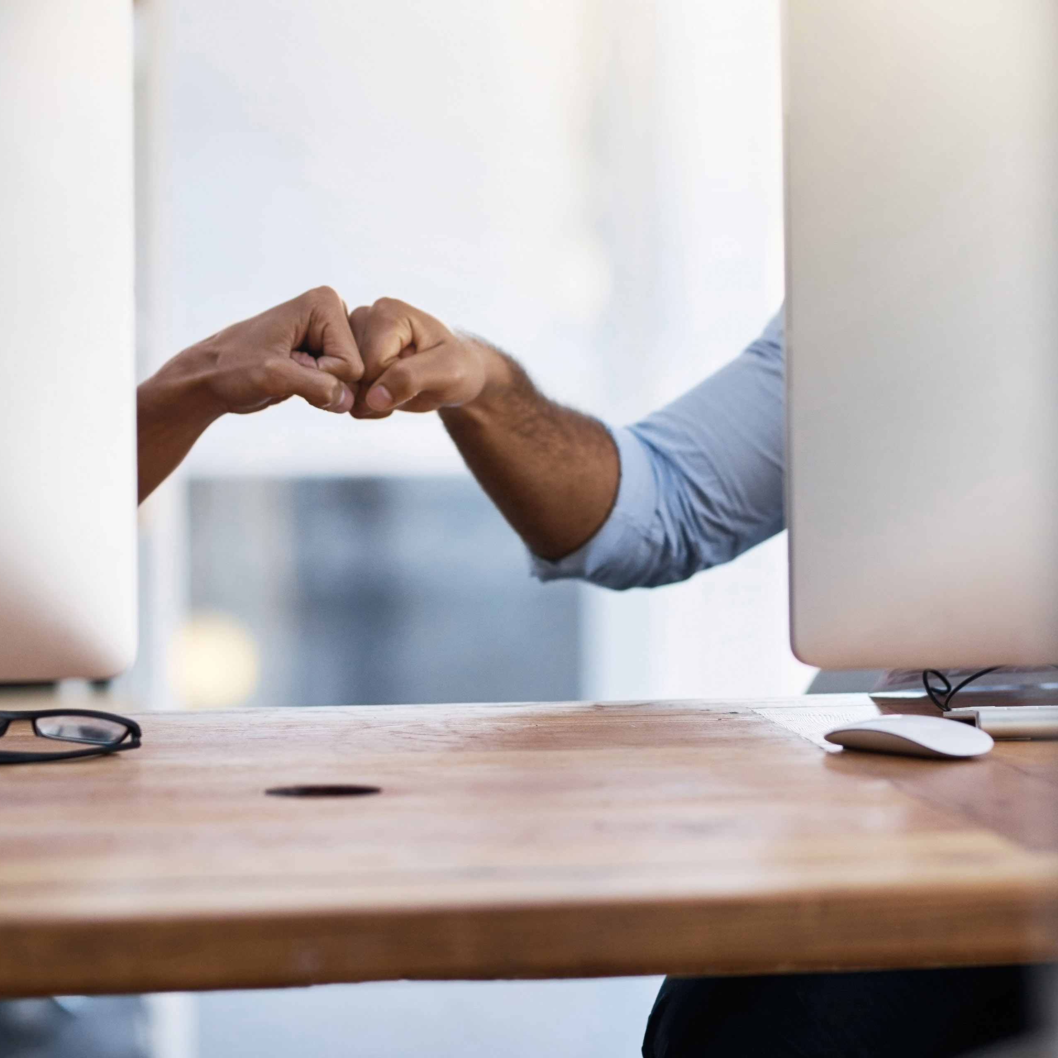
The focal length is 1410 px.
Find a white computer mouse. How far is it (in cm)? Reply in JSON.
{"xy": [913, 736], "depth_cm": 82.5}
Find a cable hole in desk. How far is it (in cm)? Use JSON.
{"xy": [323, 790], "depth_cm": 74.3}
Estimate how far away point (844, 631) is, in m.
0.88
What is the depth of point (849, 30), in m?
0.85
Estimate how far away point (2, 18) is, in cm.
81.8
